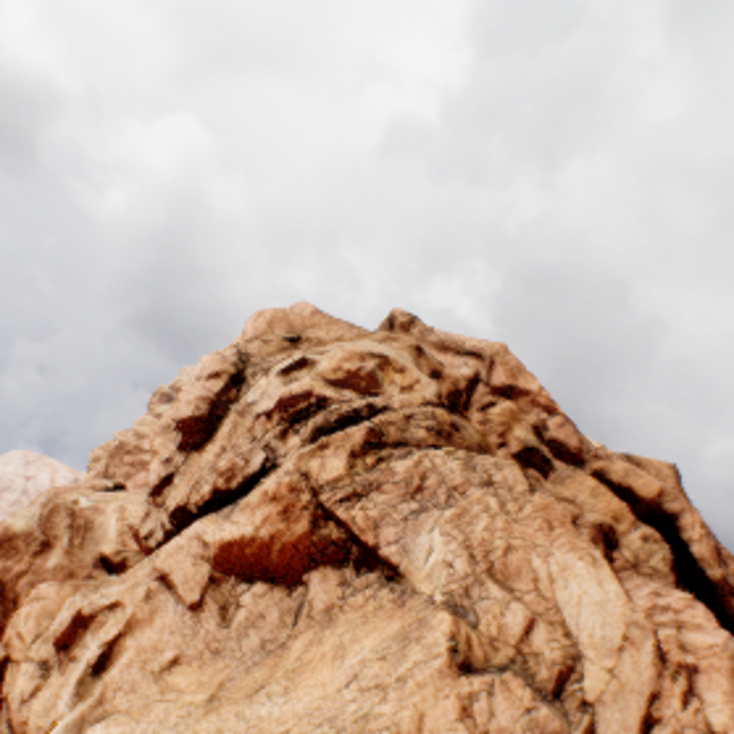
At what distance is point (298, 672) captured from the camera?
993 inches

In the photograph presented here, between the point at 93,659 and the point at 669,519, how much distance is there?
82.7 feet

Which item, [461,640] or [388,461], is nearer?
[461,640]

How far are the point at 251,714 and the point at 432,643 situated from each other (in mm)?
5825

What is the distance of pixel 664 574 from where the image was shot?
117 feet

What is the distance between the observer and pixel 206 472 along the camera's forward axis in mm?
30742

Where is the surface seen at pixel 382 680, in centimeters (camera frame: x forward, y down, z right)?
(2440, 941, 44)

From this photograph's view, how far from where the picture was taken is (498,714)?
24.5 metres

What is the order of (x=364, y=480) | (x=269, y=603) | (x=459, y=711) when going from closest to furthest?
(x=459, y=711) < (x=269, y=603) < (x=364, y=480)

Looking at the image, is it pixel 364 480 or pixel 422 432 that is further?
pixel 422 432

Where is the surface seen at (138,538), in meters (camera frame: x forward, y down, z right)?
(32.62, 7.00, -9.15)

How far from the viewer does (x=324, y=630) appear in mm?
26688

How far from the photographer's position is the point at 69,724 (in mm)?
23686

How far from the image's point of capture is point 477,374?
1488 inches

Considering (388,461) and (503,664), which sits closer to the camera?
(503,664)

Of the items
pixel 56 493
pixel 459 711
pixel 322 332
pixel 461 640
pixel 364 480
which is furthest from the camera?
pixel 56 493

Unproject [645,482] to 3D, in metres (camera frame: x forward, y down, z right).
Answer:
(37.92, 5.39, 12.27)

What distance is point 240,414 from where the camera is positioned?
31642 mm

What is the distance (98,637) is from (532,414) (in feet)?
67.8

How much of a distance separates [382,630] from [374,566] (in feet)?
8.85

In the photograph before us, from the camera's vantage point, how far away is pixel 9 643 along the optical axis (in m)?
30.9

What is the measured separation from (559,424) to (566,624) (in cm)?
1156

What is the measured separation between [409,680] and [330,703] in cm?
242
